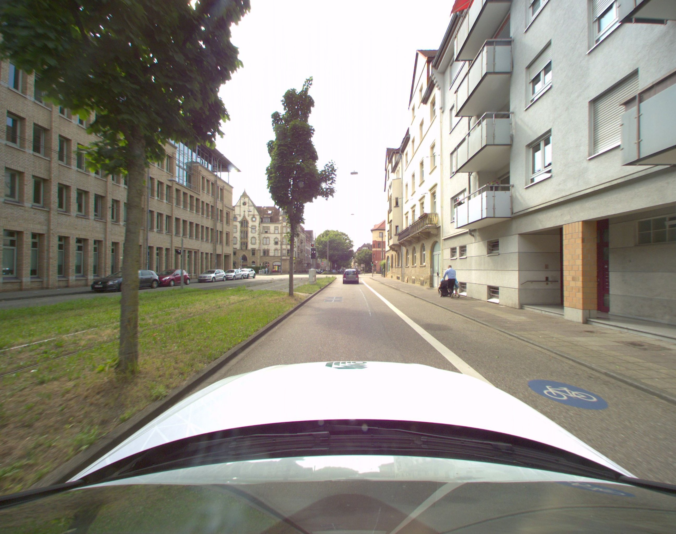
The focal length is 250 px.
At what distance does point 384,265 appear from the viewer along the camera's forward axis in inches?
1848

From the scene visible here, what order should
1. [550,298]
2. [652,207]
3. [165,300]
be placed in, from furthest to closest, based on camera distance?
[165,300] > [550,298] > [652,207]

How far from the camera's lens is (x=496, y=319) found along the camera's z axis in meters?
7.73

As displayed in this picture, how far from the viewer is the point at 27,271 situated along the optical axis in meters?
15.4

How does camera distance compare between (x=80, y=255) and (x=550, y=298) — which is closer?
(x=550, y=298)

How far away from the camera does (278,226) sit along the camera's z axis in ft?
261

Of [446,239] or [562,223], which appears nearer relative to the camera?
[562,223]

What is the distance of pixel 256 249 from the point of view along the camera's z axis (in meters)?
78.0

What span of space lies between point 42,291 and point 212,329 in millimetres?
18385

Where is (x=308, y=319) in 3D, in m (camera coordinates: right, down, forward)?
(-1.05, 1.64, 7.84)

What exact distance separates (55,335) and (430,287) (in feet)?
62.8

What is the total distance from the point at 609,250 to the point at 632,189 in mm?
2531

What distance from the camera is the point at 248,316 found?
25.5 feet

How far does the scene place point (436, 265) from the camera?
19304 millimetres

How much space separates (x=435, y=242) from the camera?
63.8 feet

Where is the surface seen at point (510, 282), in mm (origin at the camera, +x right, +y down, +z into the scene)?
(6680, 683, 10088)

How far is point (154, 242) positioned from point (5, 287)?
1158cm

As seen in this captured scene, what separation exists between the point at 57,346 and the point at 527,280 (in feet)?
43.9

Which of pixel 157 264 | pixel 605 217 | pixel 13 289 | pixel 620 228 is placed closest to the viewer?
pixel 605 217

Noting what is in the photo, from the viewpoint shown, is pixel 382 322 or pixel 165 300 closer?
pixel 382 322

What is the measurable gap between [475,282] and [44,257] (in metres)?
26.3

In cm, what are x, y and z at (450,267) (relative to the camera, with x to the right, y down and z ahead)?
(574, 8, 1350)

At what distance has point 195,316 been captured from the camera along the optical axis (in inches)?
308
